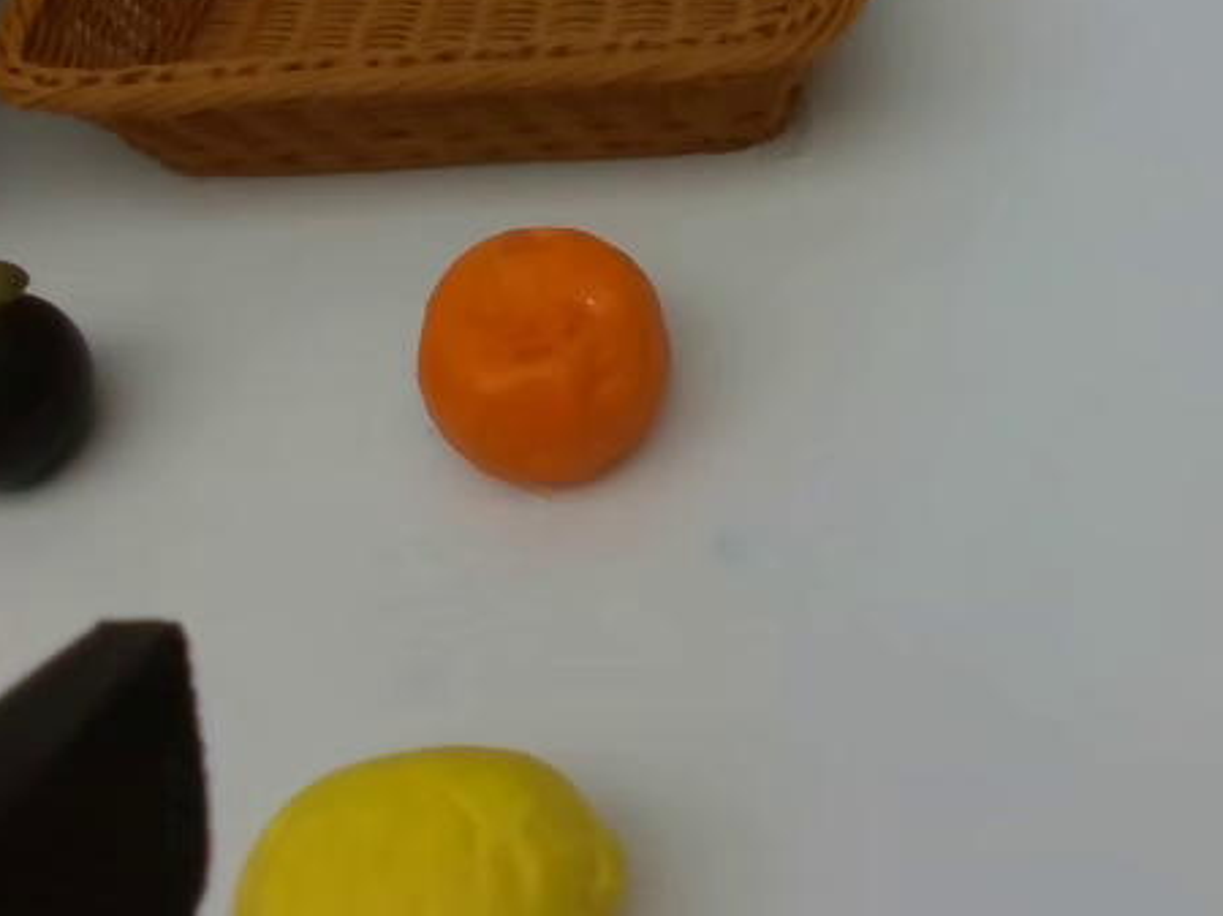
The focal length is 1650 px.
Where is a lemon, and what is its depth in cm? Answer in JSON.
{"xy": [433, 843], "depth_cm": 34.4}
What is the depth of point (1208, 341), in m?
0.48
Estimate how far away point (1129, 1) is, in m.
0.59
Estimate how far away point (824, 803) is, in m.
0.40
